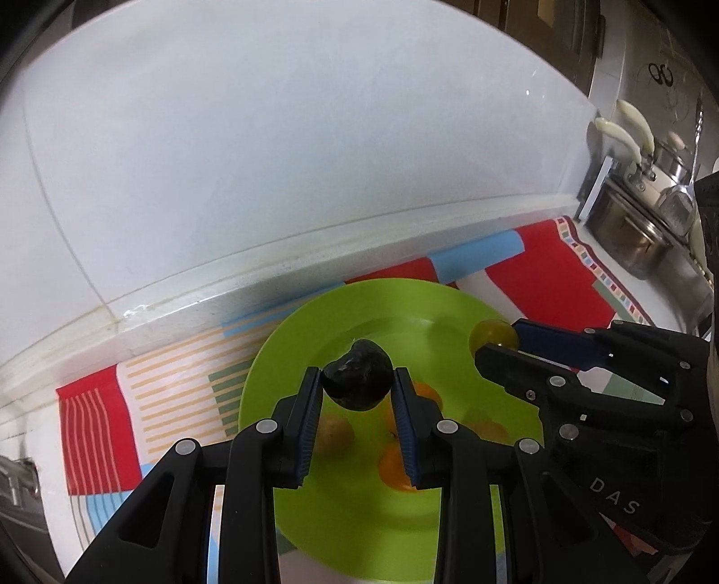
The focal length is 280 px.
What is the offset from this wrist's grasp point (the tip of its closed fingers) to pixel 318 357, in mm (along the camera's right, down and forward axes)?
(-25, 1, 55)

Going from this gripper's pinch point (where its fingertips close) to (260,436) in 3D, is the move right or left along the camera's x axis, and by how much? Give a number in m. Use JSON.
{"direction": "left", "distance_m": 0.028}

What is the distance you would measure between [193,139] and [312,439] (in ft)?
0.507

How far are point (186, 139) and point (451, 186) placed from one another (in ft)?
0.721

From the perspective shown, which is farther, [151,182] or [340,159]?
[340,159]

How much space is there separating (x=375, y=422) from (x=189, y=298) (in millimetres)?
153

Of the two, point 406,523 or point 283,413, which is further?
point 406,523

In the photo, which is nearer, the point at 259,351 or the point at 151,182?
the point at 151,182

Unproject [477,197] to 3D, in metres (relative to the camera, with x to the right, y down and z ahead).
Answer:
(0.130, -0.116, 0.261)

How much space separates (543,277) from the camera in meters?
0.278

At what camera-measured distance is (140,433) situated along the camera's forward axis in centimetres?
13.8

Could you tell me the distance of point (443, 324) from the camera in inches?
8.30

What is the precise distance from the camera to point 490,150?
0.712 ft

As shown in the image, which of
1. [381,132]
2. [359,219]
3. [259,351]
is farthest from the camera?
[359,219]

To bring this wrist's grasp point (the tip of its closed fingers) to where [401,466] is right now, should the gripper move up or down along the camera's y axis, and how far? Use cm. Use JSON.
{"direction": "down", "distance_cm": 4.9}

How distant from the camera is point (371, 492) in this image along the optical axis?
0.134 meters

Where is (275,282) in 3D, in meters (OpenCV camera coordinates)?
(-0.059, -0.016, 0.196)

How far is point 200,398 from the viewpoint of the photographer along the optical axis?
164 mm

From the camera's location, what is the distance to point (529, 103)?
185 mm

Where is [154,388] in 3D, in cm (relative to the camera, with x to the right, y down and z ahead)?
(-15.0, 6.2, 15.8)

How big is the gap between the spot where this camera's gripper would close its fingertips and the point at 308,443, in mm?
54

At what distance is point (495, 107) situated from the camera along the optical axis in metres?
0.178

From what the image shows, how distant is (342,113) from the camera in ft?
0.459

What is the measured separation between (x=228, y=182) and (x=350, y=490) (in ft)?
0.636

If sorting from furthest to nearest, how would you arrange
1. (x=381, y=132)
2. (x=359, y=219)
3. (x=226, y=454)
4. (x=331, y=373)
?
1. (x=359, y=219)
2. (x=381, y=132)
3. (x=331, y=373)
4. (x=226, y=454)

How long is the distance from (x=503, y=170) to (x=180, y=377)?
364mm

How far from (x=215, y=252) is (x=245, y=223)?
2.9cm
